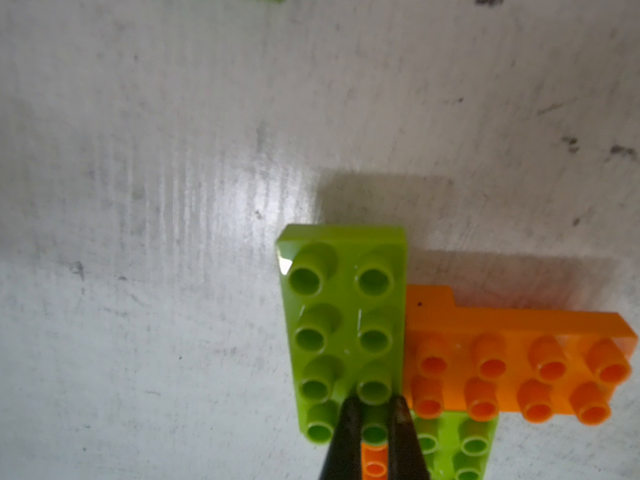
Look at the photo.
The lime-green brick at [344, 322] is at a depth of 8.4 centimetres.
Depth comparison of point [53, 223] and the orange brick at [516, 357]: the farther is point [53, 223].
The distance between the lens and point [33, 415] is 16.0 centimetres.
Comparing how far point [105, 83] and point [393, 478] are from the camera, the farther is point [105, 83].
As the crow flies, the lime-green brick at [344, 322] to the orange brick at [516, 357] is 5.1 centimetres.
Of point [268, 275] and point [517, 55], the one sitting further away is point [268, 275].
